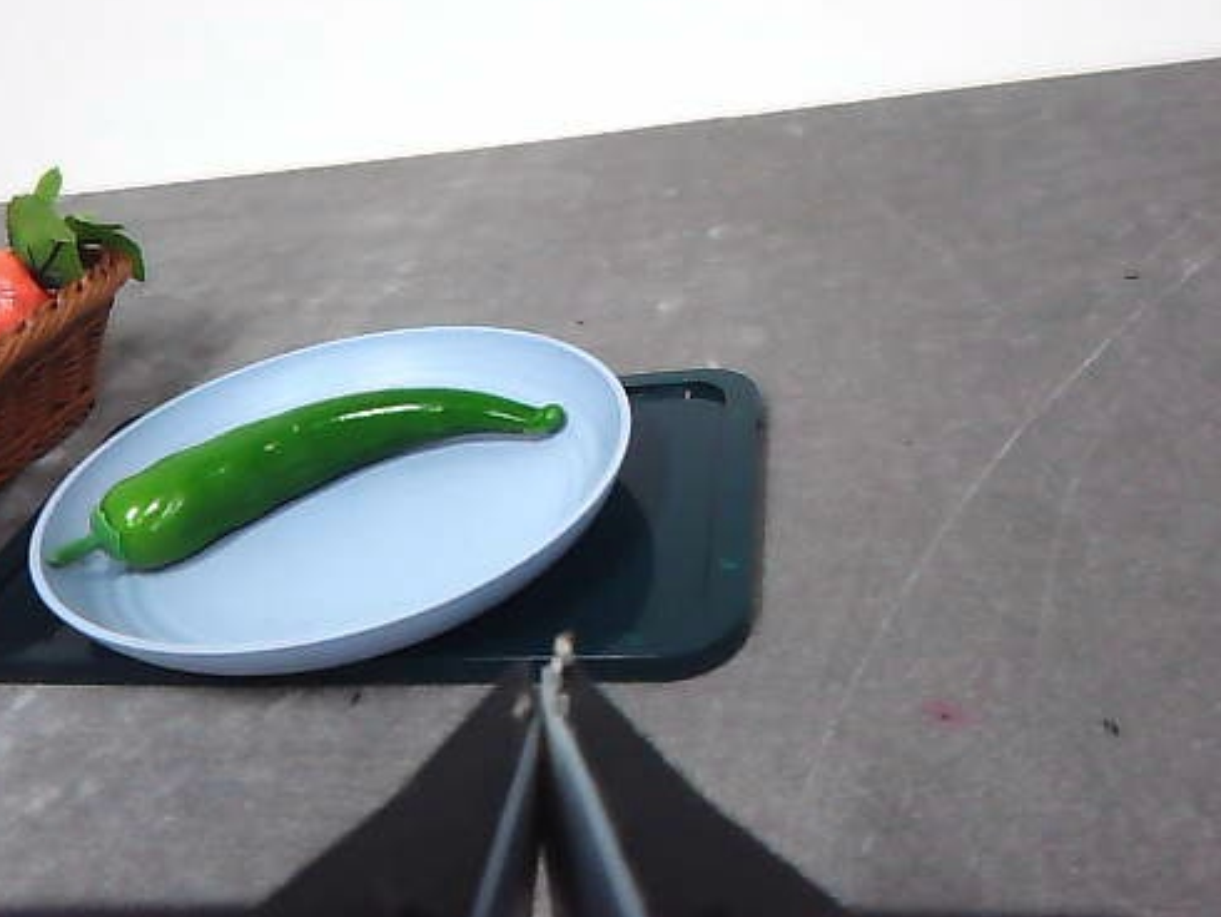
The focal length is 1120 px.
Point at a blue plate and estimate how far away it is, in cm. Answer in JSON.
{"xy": [392, 554], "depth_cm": 36.4}
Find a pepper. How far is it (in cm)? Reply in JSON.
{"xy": [210, 489], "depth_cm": 37.3}
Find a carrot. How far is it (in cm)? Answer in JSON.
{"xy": [6, 285], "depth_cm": 46.6}
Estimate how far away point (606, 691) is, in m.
0.31
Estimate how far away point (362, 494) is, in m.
0.40
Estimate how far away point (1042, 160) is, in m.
0.56
